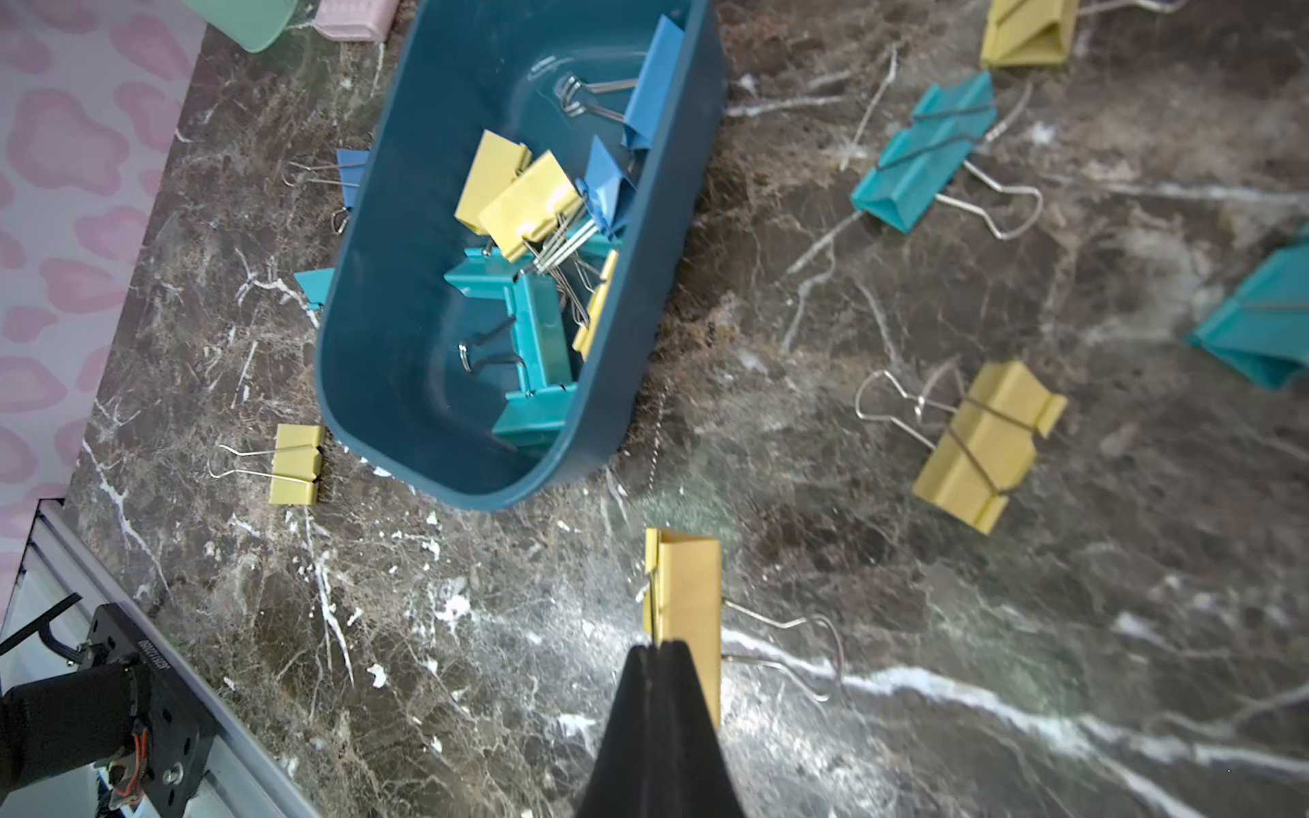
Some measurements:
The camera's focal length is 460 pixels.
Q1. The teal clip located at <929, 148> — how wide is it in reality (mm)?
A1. Roughly 26 millimeters.

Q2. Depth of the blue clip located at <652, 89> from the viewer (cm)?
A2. It's about 22 centimeters away.

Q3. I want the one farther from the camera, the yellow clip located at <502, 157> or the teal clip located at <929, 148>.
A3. The yellow clip.

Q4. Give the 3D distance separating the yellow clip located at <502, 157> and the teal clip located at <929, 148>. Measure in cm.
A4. 21 centimeters or so.

